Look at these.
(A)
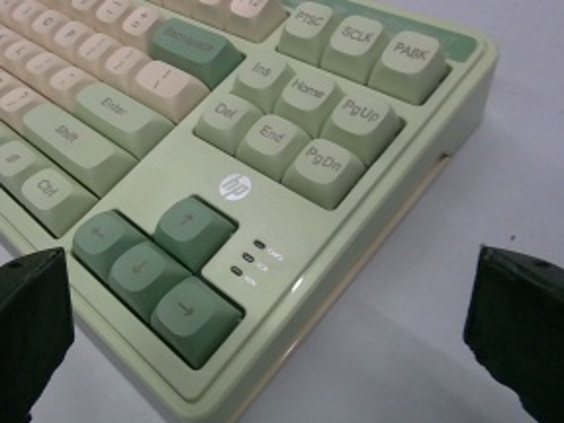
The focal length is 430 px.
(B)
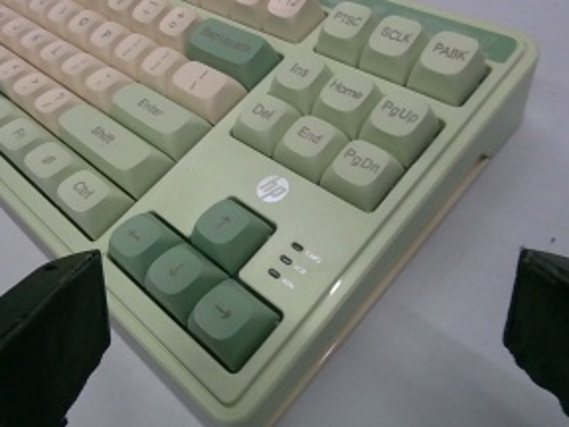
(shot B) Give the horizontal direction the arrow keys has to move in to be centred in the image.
right
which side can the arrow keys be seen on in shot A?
left
